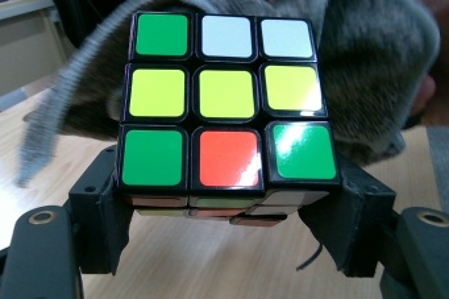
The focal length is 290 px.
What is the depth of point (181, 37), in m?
0.09
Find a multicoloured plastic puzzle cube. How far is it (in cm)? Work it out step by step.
Pixel: (227, 157)
Endpoints: (123, 114), (328, 124)
Size in pixels = √((328 − 123)² + (124 − 114)²) = 205 px
Actual size ≈ 5.8 cm
Depth = focal length × actual size / size in pixels = 290 × 5.8 / 205 = 8.2 cm
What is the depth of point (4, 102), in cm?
156.5
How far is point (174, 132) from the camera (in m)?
0.08
